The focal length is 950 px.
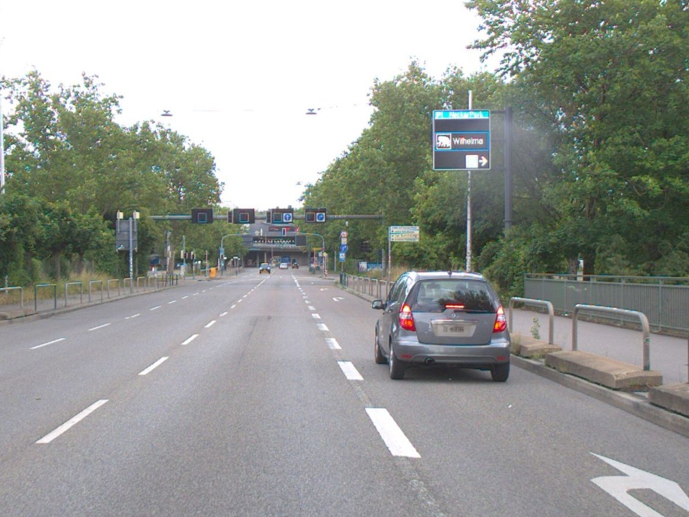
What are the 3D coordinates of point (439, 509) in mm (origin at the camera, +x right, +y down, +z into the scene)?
(631, 1596, 6413)

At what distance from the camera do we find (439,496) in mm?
6794

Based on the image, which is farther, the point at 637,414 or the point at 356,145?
the point at 356,145

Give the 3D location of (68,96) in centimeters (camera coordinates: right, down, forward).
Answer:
(-2018, -1130, 6872)

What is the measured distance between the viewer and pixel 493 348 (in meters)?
13.5

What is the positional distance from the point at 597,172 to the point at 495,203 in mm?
13268

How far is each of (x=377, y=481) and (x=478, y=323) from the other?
6562 mm

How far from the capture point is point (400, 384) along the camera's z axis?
1335cm

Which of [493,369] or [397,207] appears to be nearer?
[493,369]

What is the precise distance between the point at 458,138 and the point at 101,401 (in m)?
31.0

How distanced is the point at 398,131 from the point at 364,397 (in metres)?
62.8

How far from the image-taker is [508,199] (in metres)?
40.8

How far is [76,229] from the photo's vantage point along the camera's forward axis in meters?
48.5

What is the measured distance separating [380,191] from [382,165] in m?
2.71

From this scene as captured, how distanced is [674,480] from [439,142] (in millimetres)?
33529

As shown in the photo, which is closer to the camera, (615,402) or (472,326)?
(615,402)

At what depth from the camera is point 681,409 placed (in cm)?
1034

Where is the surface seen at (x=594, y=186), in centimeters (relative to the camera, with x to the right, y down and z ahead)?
(813, -224, 3186)

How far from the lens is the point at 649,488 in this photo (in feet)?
23.9

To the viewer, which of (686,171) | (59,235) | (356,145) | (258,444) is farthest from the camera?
(356,145)

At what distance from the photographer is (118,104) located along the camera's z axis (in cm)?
6803

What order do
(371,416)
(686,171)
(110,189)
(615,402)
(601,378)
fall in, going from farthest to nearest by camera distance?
(110,189) → (686,171) → (601,378) → (615,402) → (371,416)

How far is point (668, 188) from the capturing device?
106 feet
